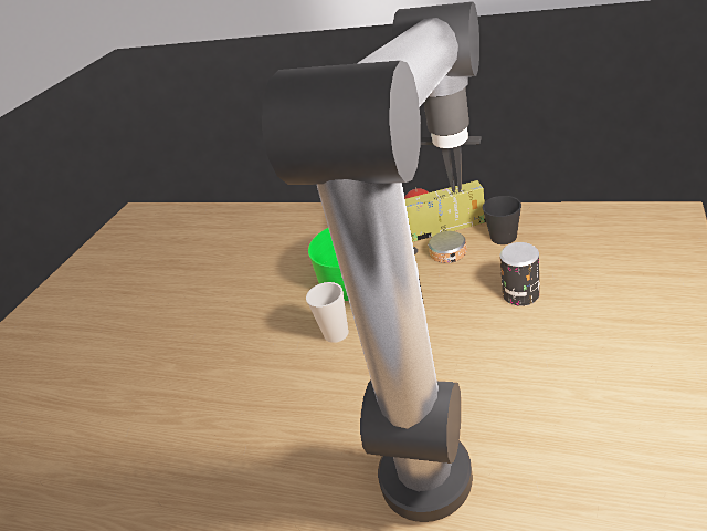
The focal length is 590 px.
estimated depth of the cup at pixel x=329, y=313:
1135 mm
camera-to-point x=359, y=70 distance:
514 mm
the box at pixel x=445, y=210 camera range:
1373 mm
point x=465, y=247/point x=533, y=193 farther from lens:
Point x=533, y=193
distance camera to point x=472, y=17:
881 mm
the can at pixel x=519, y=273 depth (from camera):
1107 mm
